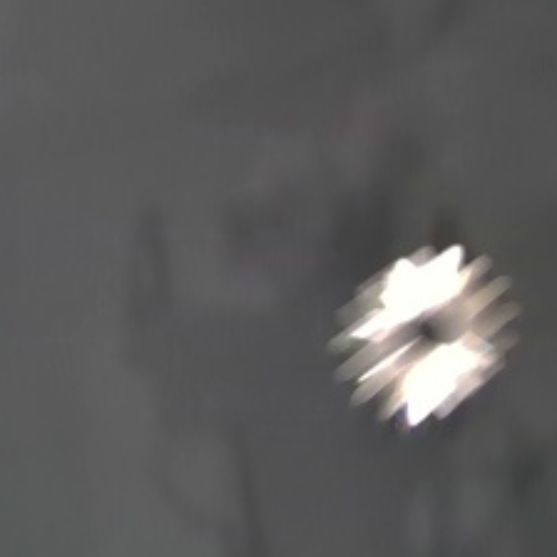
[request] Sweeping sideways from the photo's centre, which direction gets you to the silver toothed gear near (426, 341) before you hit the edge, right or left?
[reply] right
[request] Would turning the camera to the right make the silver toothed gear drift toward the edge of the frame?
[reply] no
